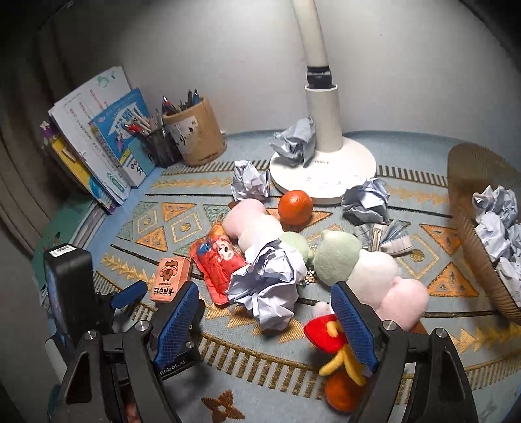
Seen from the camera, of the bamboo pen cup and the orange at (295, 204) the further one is the bamboo pen cup.
